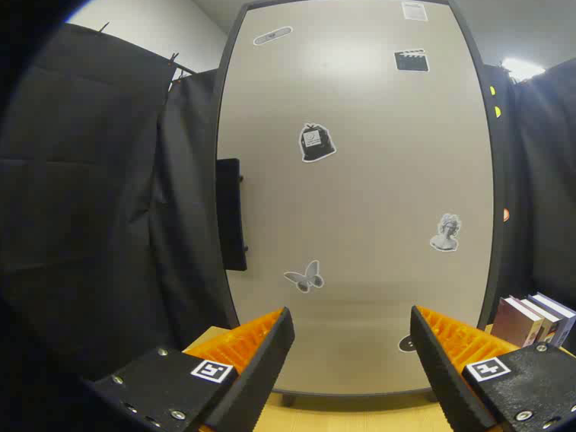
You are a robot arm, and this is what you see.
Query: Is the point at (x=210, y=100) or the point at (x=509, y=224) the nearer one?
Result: the point at (x=509, y=224)
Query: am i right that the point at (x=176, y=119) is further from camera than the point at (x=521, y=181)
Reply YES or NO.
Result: YES
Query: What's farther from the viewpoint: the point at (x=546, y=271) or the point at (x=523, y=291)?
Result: the point at (x=523, y=291)
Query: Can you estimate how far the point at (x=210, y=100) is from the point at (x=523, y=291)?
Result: approx. 175.1 centimetres
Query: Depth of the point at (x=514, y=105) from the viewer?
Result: approx. 67.8 centimetres
